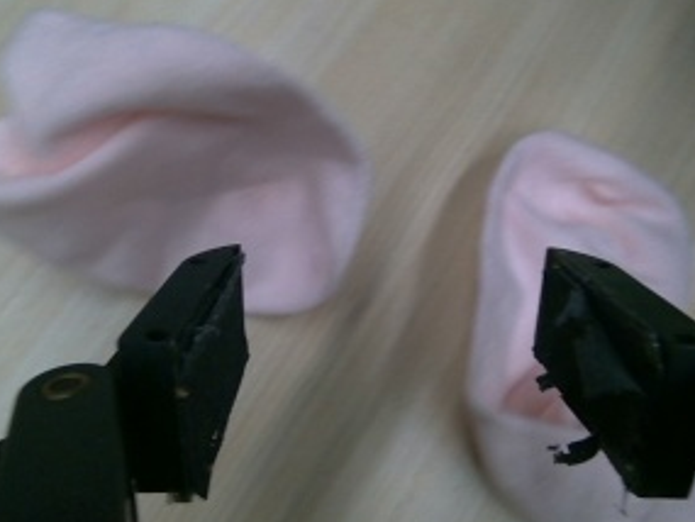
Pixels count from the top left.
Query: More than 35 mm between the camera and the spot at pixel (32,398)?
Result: yes
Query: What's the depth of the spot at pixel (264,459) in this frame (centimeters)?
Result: Roughly 14.7 cm.
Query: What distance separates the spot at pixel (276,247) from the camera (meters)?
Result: Its depth is about 0.159 m.
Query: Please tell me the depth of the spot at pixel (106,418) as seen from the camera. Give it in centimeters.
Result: Around 6.3 cm.
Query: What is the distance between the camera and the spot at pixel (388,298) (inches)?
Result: It's 6.3 in away.
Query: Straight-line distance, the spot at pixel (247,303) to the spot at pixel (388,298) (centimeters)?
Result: Close to 4.2 cm.
